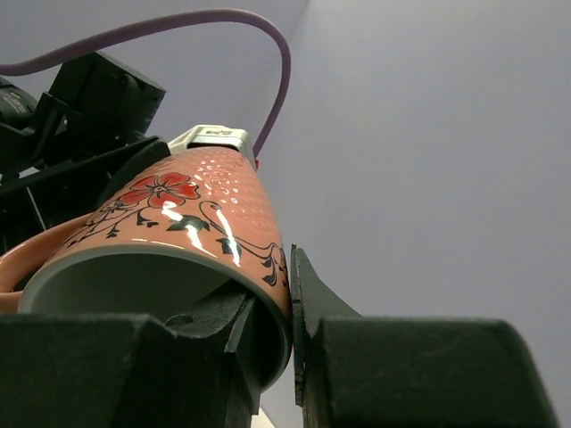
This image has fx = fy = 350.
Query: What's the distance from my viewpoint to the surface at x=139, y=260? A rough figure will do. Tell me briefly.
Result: About 14 cm.
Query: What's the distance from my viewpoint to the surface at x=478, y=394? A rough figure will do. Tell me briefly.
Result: About 3 cm.
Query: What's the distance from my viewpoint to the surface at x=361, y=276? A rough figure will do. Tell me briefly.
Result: About 70 cm.
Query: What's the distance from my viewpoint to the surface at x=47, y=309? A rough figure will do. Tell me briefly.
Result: About 11 cm.
